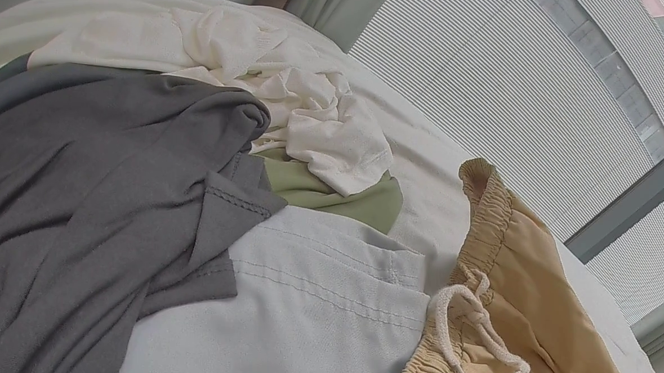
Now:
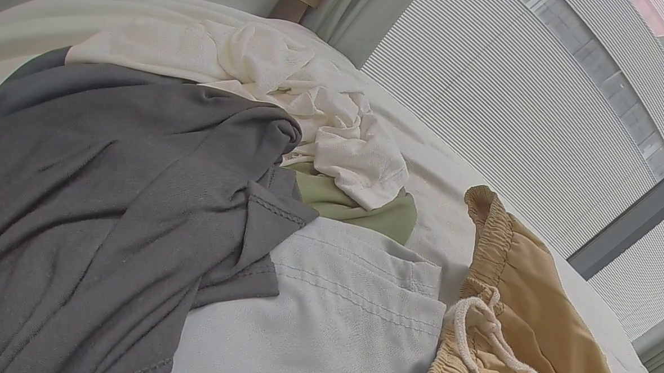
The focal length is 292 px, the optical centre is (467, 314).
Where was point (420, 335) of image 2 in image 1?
[400, 331]
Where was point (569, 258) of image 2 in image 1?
[565, 242]
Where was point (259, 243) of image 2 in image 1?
[214, 239]
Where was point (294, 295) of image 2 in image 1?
[254, 295]
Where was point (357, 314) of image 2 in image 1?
[327, 311]
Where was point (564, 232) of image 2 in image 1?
[560, 216]
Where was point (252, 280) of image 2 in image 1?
[206, 281]
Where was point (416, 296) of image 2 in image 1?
[396, 288]
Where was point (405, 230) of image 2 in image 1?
[389, 217]
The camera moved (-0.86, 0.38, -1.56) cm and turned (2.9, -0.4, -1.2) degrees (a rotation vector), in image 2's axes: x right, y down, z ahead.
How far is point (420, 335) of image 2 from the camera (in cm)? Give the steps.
In image 1: (400, 331)
Lens distortion: small
Without the rotation = (400, 331) rotated by (-2.9, 0.4, 1.2) degrees = (401, 344)
Disparity in x = 401 − 420 = -19 px
Pixels from centre = 401 − 467 = -66 px
Depth = (focal length × move right − pixels from centre × move ahead) / disparity = (292 × (-0.86) − (-66) × (-1.56)) / (-19) = (-251.12 − 102.96) / (-19) = -354.08 / (-19) = 18.6 cm
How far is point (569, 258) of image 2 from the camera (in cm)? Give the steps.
In image 1: (565, 242)
Lens distortion: small
Without the rotation = (565, 242) rotated by (-2.9, 0.4, 1.2) degrees = (568, 259)
Disparity in x = 568 − 569 = -1 px, too small to triangulate
Estimated depth ≈ 152.7 cm
